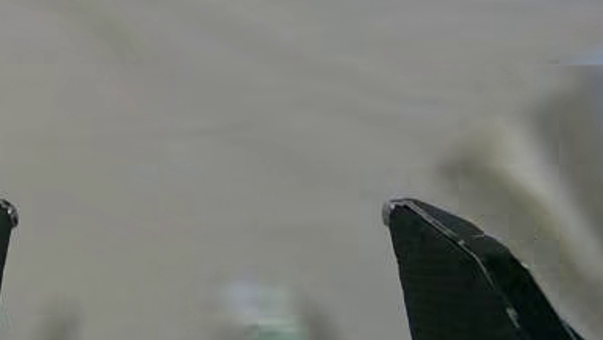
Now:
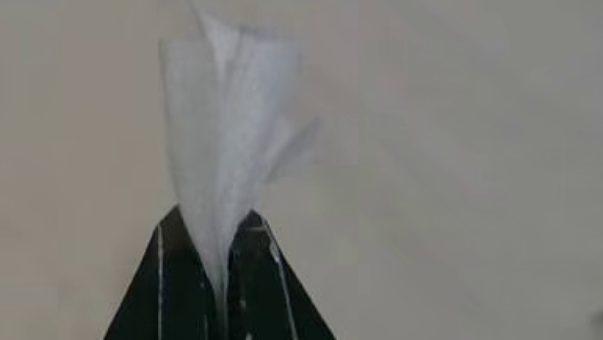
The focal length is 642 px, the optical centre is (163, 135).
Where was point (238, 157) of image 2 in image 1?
moved
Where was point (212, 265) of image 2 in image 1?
moved
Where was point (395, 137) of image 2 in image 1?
[205, 24]
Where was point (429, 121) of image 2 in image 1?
[239, 1]
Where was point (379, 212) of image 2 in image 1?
[196, 101]
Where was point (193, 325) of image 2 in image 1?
on the gripper
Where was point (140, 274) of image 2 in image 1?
on the gripper
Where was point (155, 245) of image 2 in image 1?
on the gripper
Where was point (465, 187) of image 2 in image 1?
[284, 54]
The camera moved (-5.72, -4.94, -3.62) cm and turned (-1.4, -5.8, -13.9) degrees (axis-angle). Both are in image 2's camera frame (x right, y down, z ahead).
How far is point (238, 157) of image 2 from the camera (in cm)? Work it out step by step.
In image 1: it moved, so can't triangulate
Estimated depth ≈ 9.4 cm
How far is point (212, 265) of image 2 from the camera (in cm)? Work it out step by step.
In image 1: it moved, so can't triangulate
Estimated depth ≈ 8.3 cm
